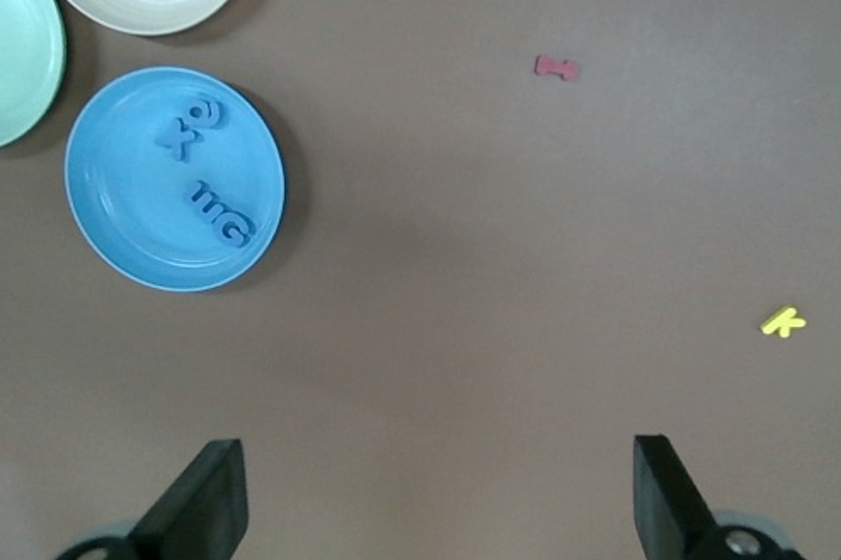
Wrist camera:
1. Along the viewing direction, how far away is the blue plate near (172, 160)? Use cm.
58.9cm
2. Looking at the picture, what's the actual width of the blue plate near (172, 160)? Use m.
0.190m
